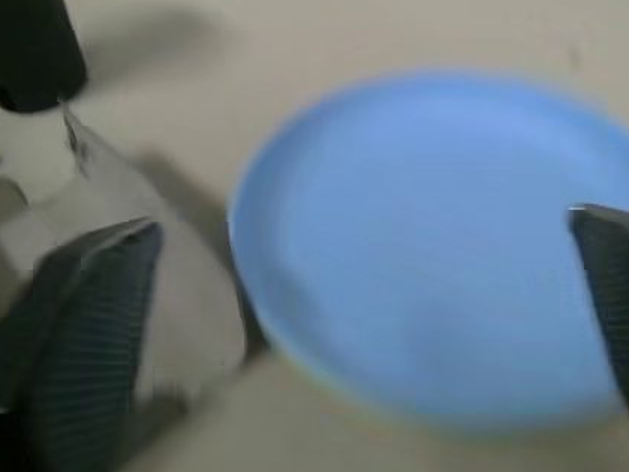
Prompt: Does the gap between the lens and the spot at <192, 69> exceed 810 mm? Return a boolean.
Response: false

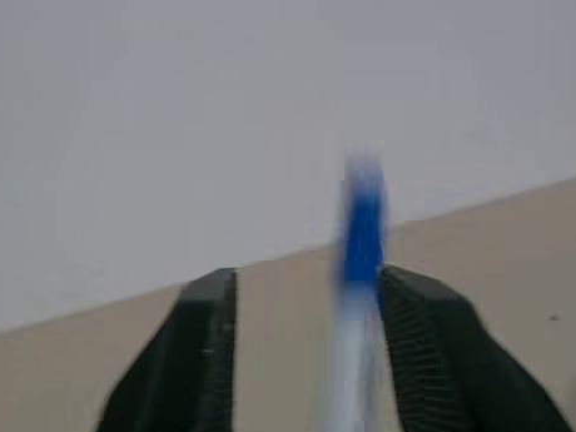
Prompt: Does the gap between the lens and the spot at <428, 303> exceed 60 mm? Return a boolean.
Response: true

